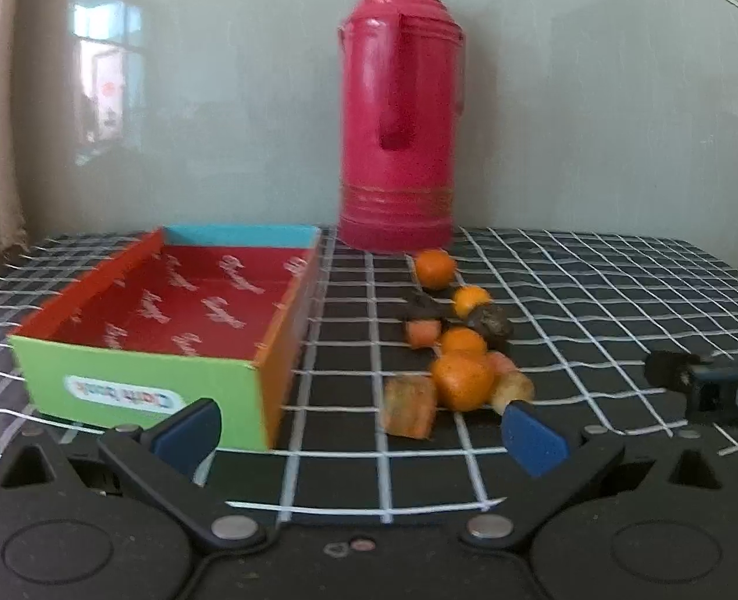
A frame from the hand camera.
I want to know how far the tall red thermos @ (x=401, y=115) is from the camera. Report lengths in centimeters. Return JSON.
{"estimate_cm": 43.6}
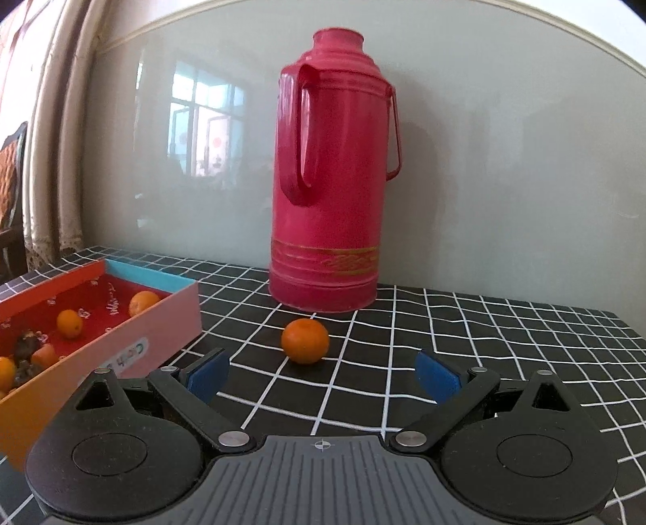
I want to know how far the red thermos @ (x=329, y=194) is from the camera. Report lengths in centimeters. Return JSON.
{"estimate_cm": 32.0}
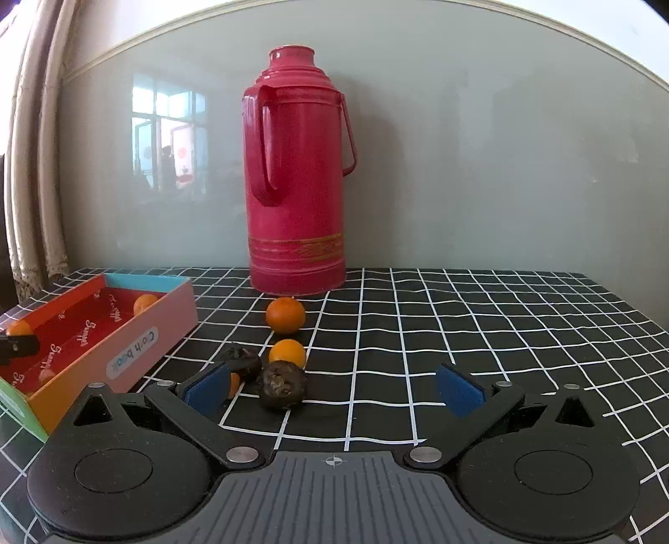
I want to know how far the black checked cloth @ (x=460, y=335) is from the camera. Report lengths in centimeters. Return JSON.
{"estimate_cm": 31.8}
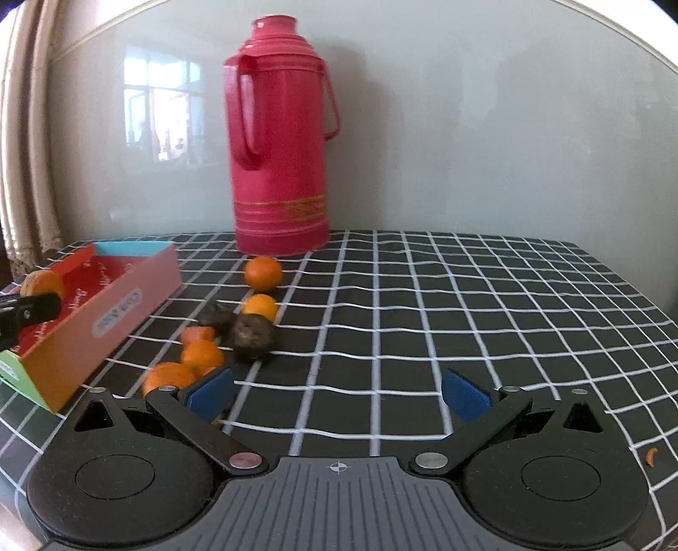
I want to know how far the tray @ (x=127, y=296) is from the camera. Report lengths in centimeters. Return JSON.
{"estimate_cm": 26.2}
